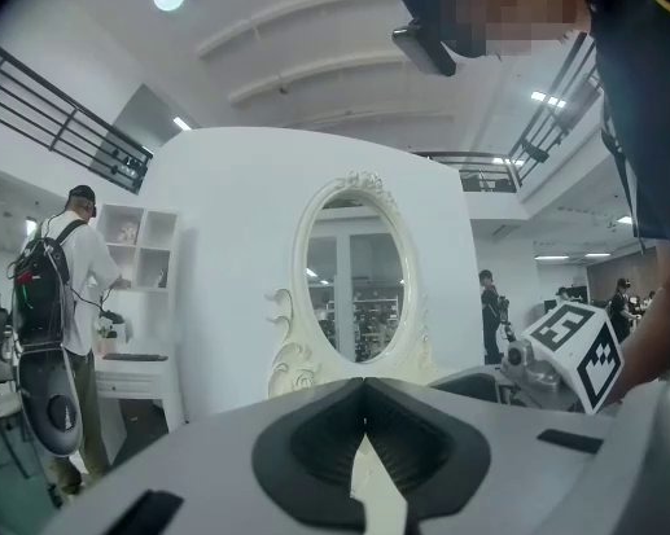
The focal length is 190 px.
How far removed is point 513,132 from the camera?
122.43 inches

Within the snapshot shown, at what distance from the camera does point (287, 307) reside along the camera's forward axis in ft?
1.483

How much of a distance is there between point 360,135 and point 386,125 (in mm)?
773

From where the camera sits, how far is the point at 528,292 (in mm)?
3146

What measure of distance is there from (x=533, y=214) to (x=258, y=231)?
382.9 centimetres

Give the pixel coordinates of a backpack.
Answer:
(64, 293)

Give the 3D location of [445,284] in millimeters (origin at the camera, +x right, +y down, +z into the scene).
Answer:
(622, 88, 1001)

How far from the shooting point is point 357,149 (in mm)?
1368

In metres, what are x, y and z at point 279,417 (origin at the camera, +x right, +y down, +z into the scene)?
(-0.021, 0.051, 0.056)

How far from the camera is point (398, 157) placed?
4.164 ft

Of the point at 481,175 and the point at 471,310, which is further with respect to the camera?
the point at 481,175

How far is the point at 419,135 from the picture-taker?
468.5 centimetres

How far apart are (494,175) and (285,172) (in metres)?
3.739

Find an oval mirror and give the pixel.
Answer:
(355, 280)

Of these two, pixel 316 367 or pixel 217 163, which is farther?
pixel 217 163

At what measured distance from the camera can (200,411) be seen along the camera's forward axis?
1.250 meters

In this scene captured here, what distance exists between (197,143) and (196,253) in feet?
5.045

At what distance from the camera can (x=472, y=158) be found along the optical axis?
2.943 metres

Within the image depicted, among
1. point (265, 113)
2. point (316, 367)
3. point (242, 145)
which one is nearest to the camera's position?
point (316, 367)
